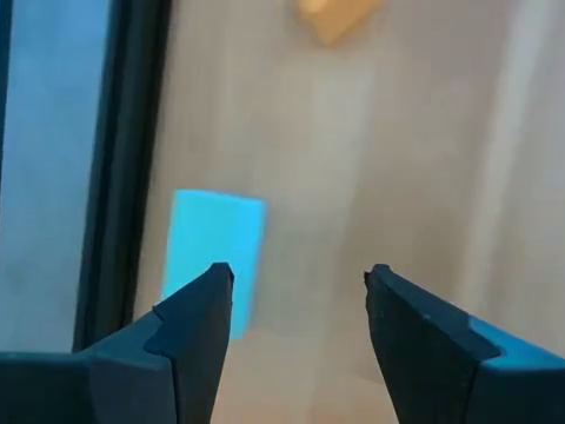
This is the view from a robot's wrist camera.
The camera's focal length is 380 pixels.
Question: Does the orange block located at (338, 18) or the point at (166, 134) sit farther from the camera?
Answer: The point at (166, 134) is farther.

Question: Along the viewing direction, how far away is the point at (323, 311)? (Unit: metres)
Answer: The depth is 0.170 metres.

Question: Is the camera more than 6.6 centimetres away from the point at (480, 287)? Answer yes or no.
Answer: Yes.

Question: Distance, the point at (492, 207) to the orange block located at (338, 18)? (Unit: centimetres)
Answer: Approximately 9.8 centimetres.

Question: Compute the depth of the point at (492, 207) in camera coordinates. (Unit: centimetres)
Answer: Looks like 15.0 centimetres.

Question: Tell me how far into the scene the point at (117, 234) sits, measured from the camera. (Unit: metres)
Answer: It's 0.187 metres away.

